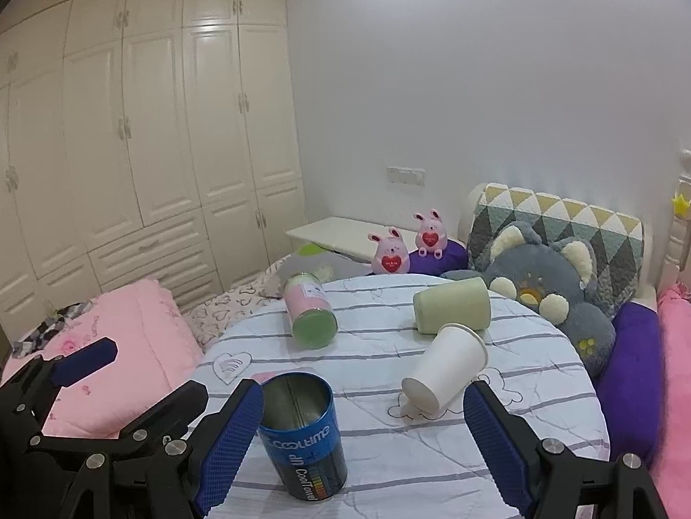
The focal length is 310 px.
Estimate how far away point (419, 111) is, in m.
1.247
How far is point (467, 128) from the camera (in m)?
1.129
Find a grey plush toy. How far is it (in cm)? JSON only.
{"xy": [554, 280], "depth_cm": 79.5}
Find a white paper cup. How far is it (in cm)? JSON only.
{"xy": [446, 369], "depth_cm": 30.9}
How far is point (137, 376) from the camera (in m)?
0.655
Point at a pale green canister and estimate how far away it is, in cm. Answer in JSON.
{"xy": [452, 306], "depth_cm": 41.5}
